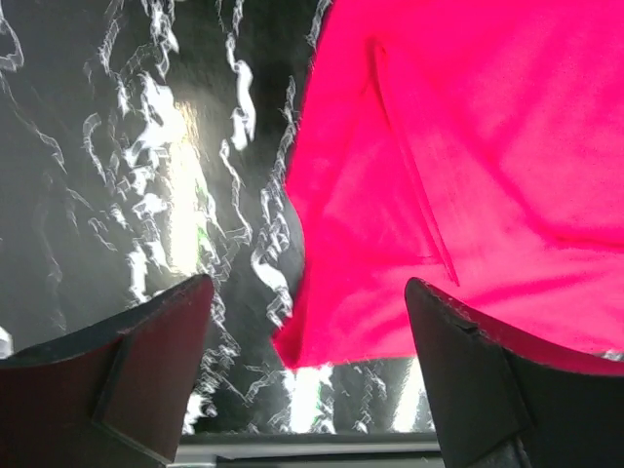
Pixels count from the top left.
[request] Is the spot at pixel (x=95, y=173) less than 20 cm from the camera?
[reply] No.
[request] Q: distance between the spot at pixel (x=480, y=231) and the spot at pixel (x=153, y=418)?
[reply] Looks like 267 mm.
